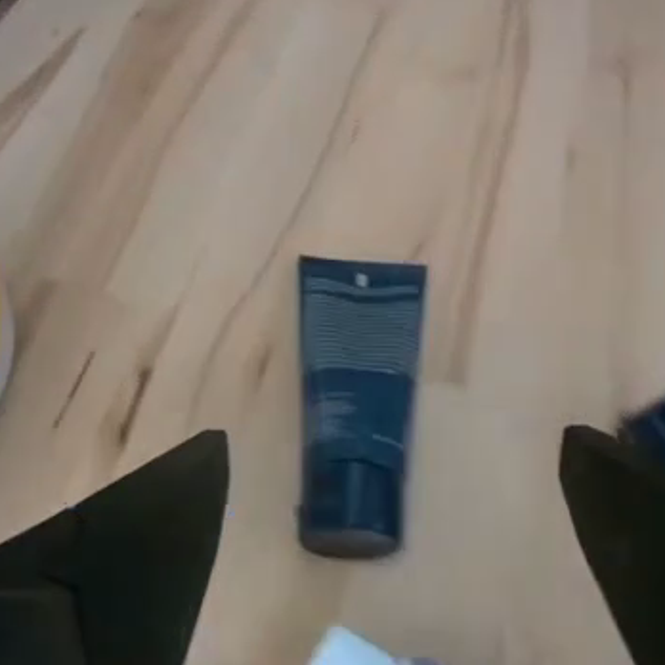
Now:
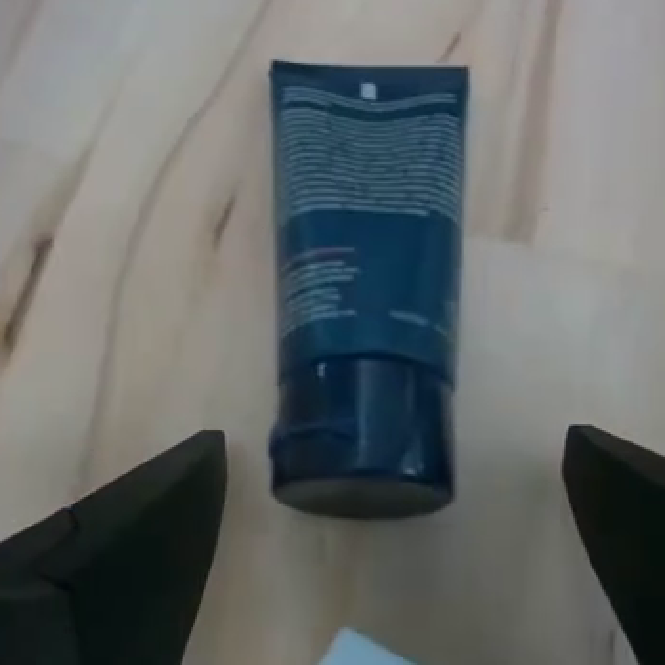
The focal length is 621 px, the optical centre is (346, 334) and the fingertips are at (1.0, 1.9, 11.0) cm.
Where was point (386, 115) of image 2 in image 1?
[373, 299]
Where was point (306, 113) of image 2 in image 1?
[322, 298]
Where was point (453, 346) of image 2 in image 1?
[408, 455]
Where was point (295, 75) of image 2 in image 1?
[315, 266]
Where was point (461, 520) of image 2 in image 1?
[409, 563]
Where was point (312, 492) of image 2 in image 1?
[320, 539]
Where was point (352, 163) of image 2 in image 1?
[350, 338]
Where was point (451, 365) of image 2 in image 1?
[406, 467]
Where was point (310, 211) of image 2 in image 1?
[323, 368]
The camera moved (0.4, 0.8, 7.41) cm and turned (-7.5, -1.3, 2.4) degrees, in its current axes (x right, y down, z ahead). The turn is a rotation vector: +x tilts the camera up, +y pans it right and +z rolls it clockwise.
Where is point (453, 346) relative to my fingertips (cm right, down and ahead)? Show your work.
Same point in image 1: (408, 455)
Lens distortion: small
With the camera's turn undone = (408, 455) rotated by (7.5, 1.3, -2.4) degrees = (424, 370)
Disparity in x = 424 - 453 = -29 px
Pixels from centre = 424 - 346 = 78 px
Depth = (focal length · move right - pixels from centre · move ahead) / disparity = (621 · 0.4 - 78 · 7.41) / (-29) = (248.4 - 577.98) / (-29) = -329.58 / (-29) = 11.4 cm
Right of the camera = (x - centre x) · depth / focal length = (453 - 346) · 11.4 / 621 = 2.0 cm
Down from the camera = (y - centre y) · depth / focal length = (346 - 334) · 11.4 / 621 = 0.2 cm
Offset = (right, down, depth) - fingertips = (2.0, 0.2, 11.4) - (1.0, 1.9, 11.0) = (1.0, -1.7, 0.4) cm
Between the fingers? maybe
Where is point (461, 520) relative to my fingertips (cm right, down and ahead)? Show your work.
Same point in image 1: (409, 563)
Lens distortion: small
With the camera's turn undone = (409, 563) rotated by (7.5, 1.3, -2.4) degrees = (428, 472)
Disparity in y = 472 - 520 = -48 px
Pixels from centre = 472 - 334 = 138 px
Depth = (focal length · move down - pixels from centre · move ahead) / disparity = (621 · 0.8 - 138 · 7.41) / (-48) = (496.8 - 1022.58) / (-48) = -525.78 / (-48) = 11.0 cm
Right of the camera = (x - centre x) · depth / focal length = (461 - 346) · 11.0 / 621 = 2.0 cm
Down from the camera = (y - centre y) · depth / focal length = (520 - 334) · 11.0 / 621 = 3.3 cm
Offset = (right, down, depth) - fingertips = (2.0, 3.3, 11.0) - (1.0, 1.9, 11.0) = (1.0, 1.4, 0.0) cm
Between the fingers? maybe
